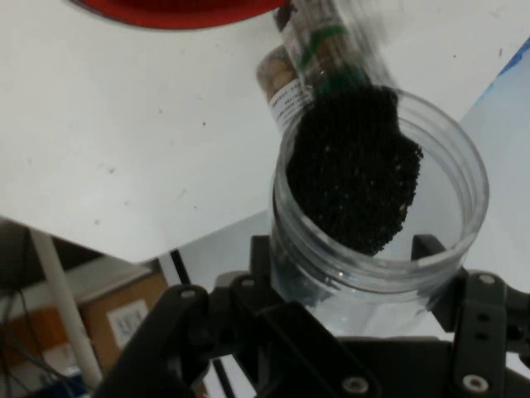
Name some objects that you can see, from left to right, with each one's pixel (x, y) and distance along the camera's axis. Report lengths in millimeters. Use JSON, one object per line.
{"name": "brown cardboard box", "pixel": [109, 319], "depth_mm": 1294}
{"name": "jar with white label", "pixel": [277, 76], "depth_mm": 385}
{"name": "clear spice bottle", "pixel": [328, 54], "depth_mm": 278}

